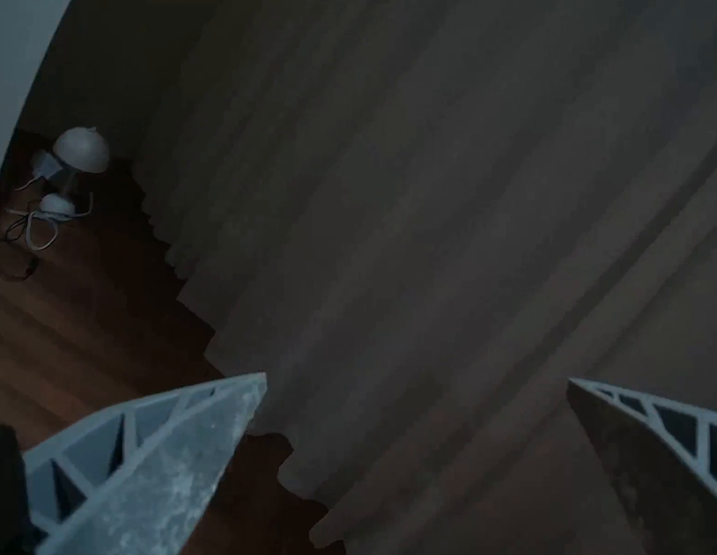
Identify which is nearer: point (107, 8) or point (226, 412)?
point (226, 412)

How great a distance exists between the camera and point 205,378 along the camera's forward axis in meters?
1.318

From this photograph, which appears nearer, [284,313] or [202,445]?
[202,445]

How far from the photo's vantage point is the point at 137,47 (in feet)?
5.589

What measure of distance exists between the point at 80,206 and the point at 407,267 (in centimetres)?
121.2

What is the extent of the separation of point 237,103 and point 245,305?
71.7cm

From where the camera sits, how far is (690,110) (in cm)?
71.0

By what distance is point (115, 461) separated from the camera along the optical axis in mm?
80

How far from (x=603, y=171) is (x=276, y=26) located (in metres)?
1.210

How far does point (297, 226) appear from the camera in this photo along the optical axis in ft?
4.122

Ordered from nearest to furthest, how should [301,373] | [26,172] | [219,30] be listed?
[301,373] < [26,172] < [219,30]

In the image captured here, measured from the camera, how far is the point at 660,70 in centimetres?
75.3

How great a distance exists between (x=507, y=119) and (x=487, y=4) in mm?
317

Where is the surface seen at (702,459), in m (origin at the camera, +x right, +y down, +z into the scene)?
(0.056, 0.031, 0.063)

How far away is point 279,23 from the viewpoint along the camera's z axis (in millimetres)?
1474

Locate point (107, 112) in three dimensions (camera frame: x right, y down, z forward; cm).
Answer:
(-105.0, -67.2, 181.4)

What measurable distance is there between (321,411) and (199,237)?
0.768 metres

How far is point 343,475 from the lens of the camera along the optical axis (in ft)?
3.687

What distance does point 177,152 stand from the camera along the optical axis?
1.737 metres

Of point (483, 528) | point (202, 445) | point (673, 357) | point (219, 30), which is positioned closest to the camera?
point (202, 445)

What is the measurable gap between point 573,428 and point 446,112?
73.9cm

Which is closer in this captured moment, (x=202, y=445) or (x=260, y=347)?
(x=202, y=445)

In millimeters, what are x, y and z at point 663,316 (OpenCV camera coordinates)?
(531, 73, 712)
